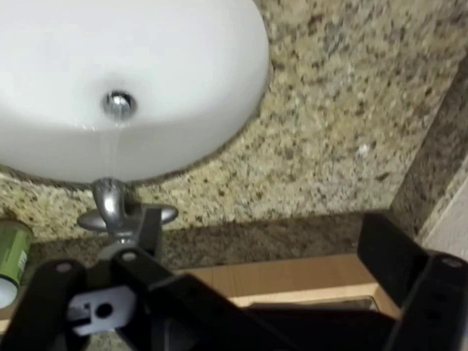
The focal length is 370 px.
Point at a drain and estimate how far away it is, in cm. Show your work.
Location: (119, 104)
Edge pixels: (105, 95), (132, 114)
Span in the image = √((132 − 105)² + (114 − 95)²) = 33 px
True span ≈ 3.8 cm
Depth = focal length × true span ÷ span in the image = 370 × 3.8 ÷ 33 = 42.6 cm
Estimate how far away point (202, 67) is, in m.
0.412
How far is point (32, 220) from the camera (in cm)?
57.7
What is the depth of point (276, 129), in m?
0.483
